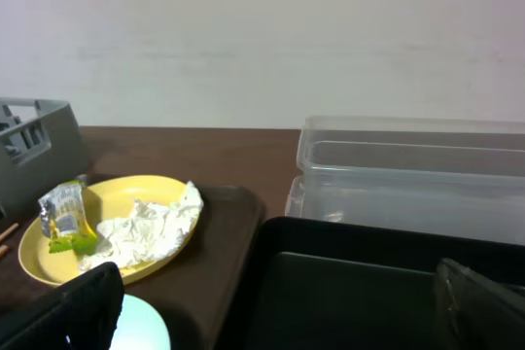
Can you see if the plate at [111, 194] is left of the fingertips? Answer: yes
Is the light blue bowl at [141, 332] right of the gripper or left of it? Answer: left
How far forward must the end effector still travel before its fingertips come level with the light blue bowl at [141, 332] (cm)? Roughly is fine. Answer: 9 cm
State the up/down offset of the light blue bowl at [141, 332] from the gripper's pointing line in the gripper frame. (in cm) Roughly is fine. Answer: down 13 cm
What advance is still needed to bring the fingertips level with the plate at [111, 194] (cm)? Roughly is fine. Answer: 29 cm
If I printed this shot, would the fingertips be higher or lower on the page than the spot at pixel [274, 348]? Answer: higher
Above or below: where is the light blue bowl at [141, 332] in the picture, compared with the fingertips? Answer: below
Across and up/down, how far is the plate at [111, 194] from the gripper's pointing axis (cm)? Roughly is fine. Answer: left 21 cm, down 13 cm
